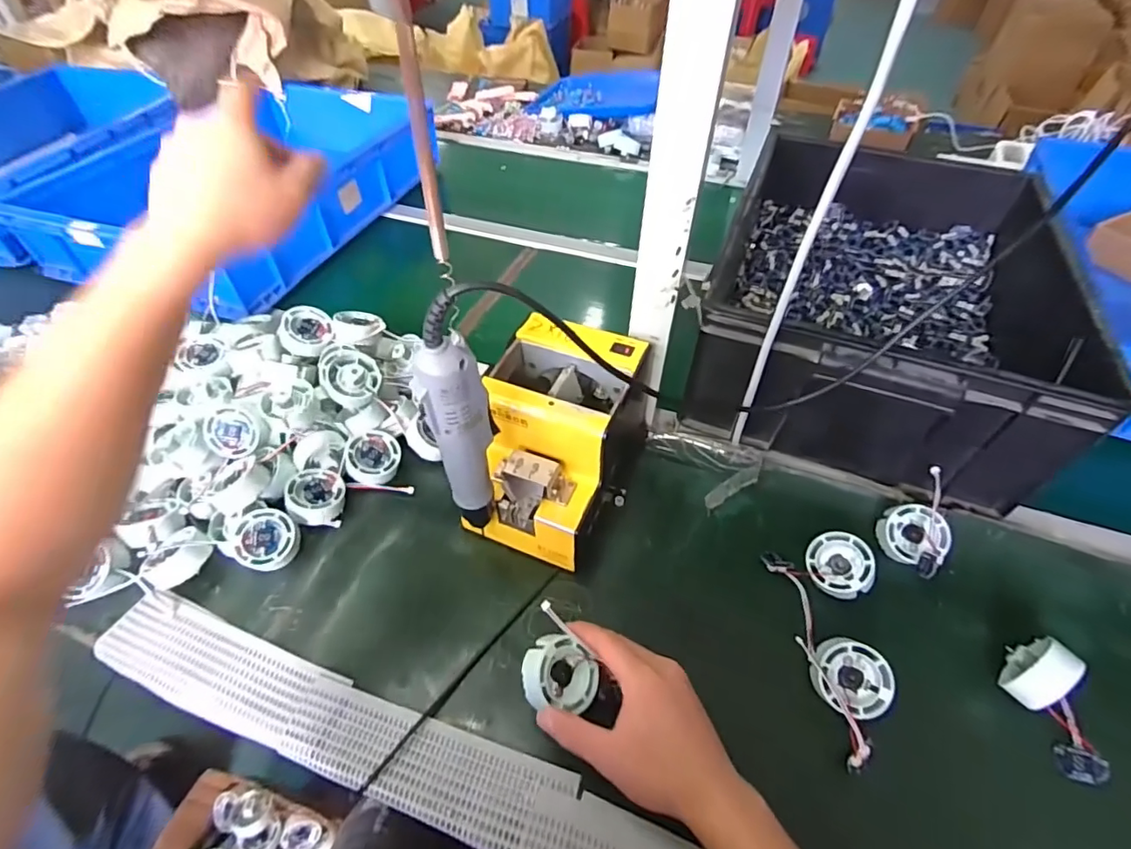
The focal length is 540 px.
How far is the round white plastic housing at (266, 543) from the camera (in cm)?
50.7
